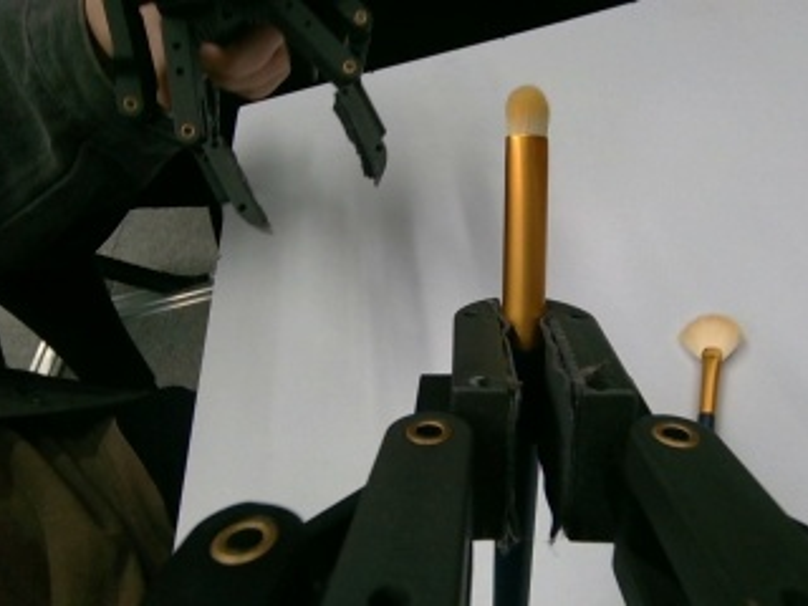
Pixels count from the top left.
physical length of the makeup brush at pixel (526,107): 4.5 centimeters
